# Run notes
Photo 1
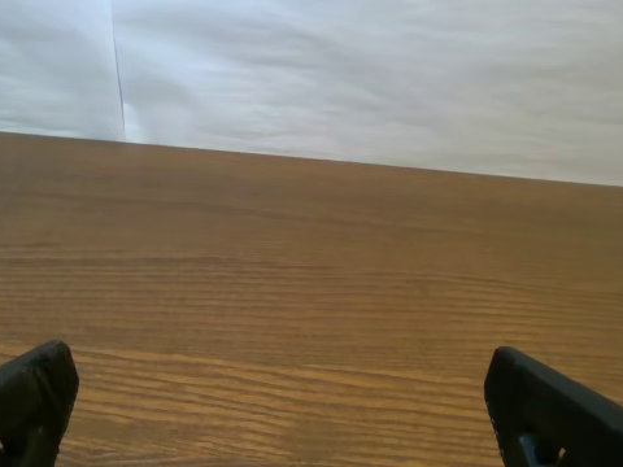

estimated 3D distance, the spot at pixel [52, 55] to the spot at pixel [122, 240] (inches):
12.5
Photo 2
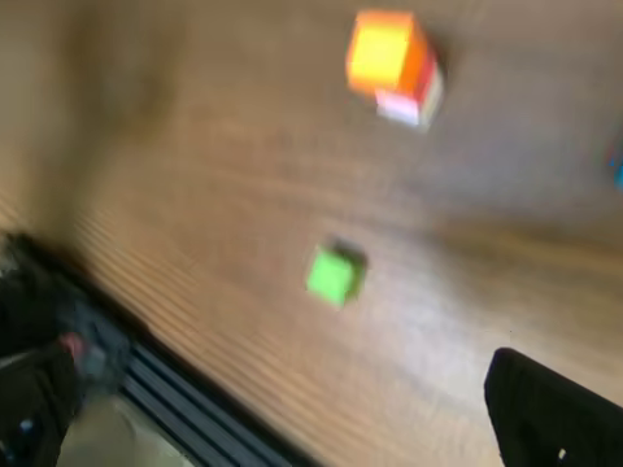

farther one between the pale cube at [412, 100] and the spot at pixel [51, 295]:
spot at pixel [51, 295]
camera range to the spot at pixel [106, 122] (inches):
15.5
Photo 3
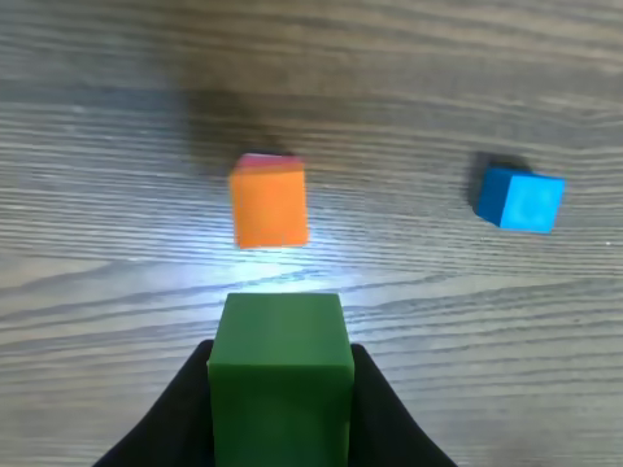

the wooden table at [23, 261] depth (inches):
8.7
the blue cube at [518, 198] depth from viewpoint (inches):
8.2
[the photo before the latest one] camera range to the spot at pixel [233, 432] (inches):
12.6
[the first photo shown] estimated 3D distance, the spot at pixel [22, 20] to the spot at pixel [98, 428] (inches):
21.1
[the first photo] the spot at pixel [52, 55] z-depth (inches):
21.4
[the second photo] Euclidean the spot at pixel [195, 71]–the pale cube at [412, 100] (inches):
7.9
